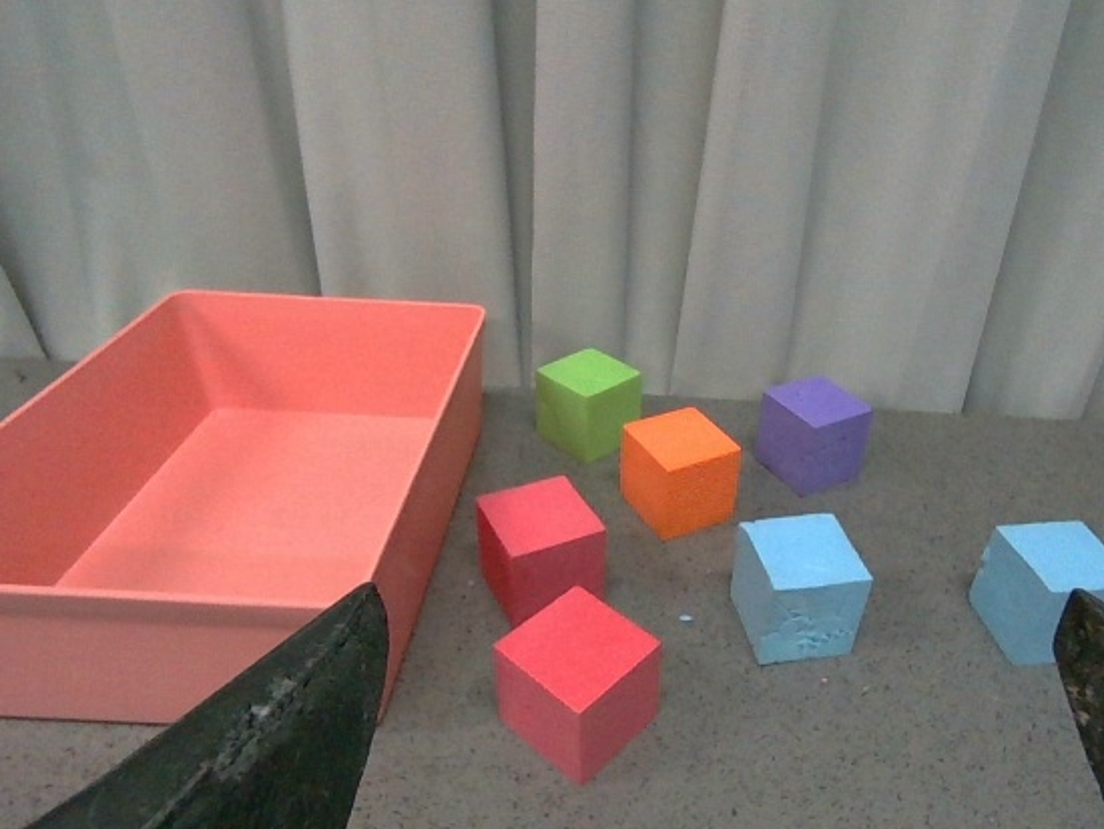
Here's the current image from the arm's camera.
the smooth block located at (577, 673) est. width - 81 millimetres
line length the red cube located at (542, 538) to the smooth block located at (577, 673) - 101 millimetres
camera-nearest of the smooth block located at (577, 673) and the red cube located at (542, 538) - the smooth block
